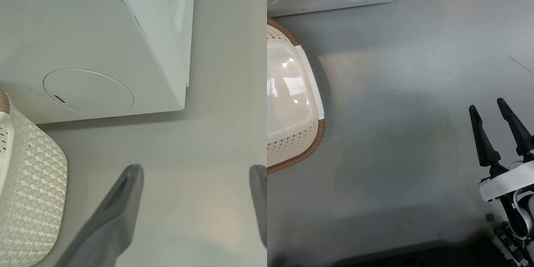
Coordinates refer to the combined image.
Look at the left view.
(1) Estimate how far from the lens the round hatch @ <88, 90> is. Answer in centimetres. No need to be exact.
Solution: Approximately 36 centimetres.
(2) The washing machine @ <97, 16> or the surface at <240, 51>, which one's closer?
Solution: The washing machine @ <97, 16>.
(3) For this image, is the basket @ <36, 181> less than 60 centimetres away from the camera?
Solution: Yes.
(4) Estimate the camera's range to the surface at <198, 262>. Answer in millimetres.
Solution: Approximately 288 millimetres.
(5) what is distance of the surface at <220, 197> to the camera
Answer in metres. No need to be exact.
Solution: Approximately 0.32 metres.
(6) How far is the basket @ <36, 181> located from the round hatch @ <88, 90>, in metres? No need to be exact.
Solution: Approximately 0.13 metres.
